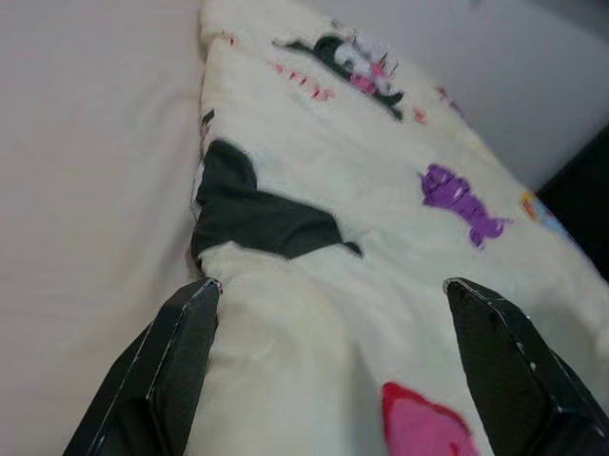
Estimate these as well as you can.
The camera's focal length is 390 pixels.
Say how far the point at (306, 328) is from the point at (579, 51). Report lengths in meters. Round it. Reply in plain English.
The distance is about 1.07 m.

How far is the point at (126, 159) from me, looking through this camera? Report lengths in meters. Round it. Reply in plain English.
It's roughly 0.30 m from the lens.

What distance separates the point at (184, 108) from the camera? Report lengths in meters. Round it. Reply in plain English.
Estimated at 0.40 m.

